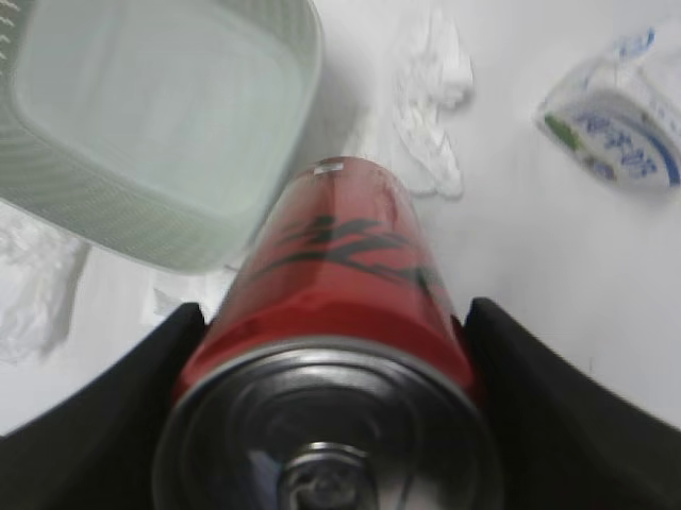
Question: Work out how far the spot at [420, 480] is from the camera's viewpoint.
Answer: around 8.1 centimeters

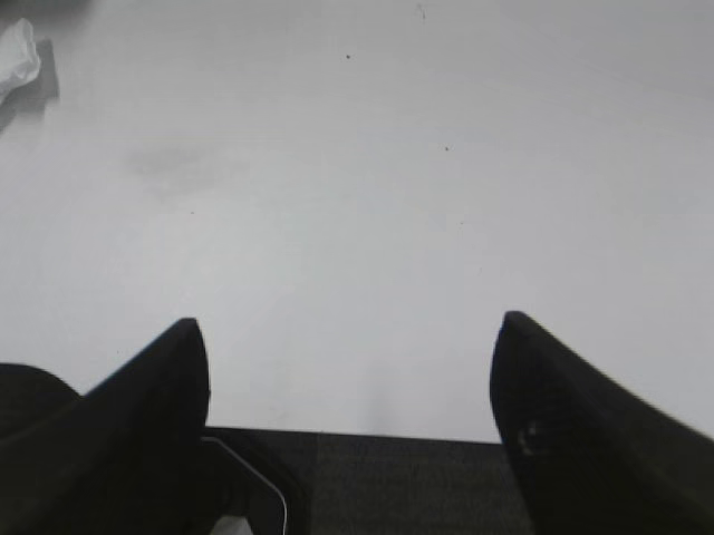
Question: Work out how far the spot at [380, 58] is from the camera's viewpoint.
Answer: around 32.9 centimeters

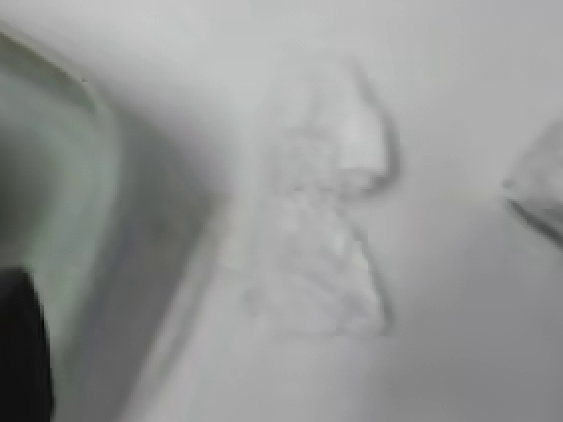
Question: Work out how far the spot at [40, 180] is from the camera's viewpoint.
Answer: around 36.4 centimeters

